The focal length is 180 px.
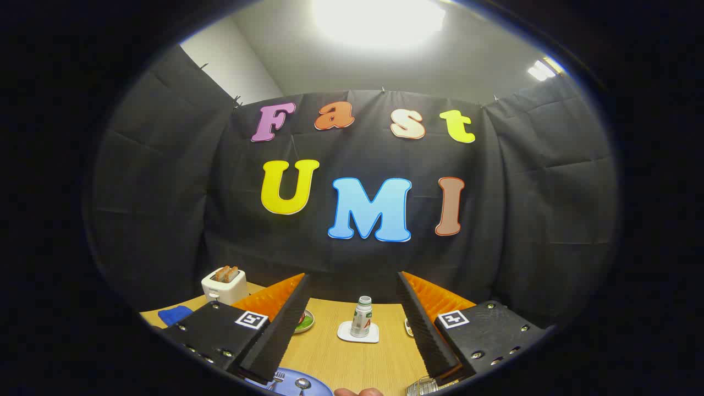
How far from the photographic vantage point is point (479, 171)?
739 millimetres

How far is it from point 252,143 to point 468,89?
2.47 metres

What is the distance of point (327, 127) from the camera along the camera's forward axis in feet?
2.72

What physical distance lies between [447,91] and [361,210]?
7.213 feet

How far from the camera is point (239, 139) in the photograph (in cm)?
85.2

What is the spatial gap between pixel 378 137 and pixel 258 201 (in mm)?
676

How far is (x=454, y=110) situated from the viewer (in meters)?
0.79

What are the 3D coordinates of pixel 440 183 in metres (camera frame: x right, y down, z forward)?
(0.387, -0.115, 0.751)

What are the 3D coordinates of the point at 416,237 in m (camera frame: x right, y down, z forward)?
(0.260, 0.158, 0.736)

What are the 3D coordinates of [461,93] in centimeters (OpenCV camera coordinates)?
(135.3, -163.2, 155.8)

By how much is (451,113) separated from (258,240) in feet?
4.23

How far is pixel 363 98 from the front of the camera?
2.746ft

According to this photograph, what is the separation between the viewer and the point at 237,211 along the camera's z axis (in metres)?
0.79

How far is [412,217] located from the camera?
744 millimetres

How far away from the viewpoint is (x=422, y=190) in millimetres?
754

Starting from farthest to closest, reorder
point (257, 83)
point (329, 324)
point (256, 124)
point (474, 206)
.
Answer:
1. point (257, 83)
2. point (256, 124)
3. point (474, 206)
4. point (329, 324)

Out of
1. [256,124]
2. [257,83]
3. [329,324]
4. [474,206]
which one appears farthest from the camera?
[257,83]

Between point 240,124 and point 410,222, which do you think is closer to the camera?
point 410,222

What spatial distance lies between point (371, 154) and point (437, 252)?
58.9cm

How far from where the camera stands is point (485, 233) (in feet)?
2.29

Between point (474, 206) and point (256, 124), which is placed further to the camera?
point (256, 124)

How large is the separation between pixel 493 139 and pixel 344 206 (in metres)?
0.94
